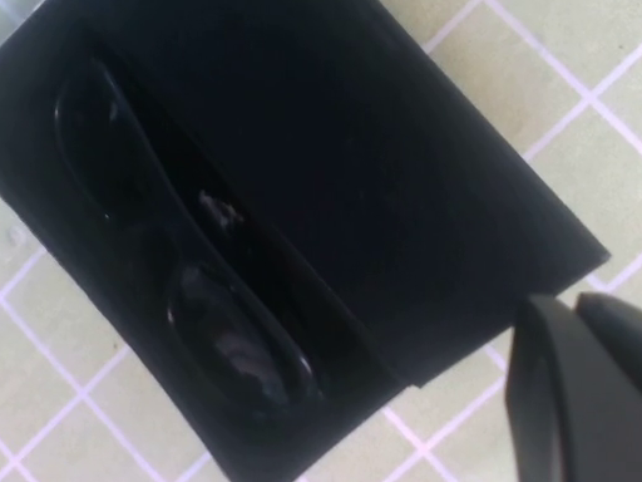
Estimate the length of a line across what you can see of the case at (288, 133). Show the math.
True span ≈ 13.3 cm
Edges: (90, 298), (408, 35)
Apparent span = √((408 − 90)² + (298 − 35)²) = 413 px
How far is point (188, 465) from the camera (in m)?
0.285
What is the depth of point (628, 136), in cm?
25.4
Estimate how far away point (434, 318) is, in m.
0.224
